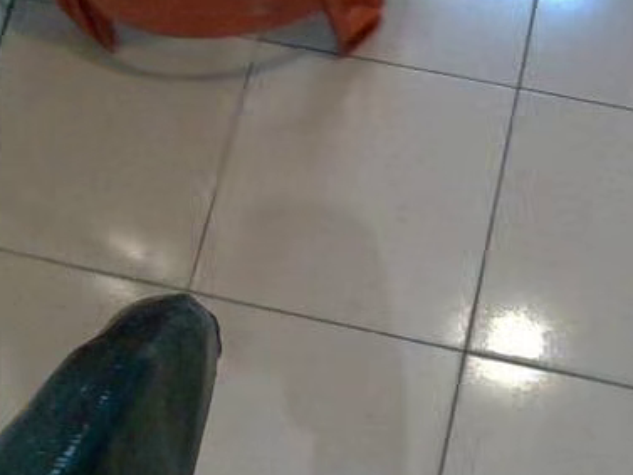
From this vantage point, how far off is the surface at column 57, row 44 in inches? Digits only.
31.8
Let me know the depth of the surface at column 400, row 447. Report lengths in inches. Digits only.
24.7
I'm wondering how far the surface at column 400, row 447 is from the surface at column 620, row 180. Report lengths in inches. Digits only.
13.9
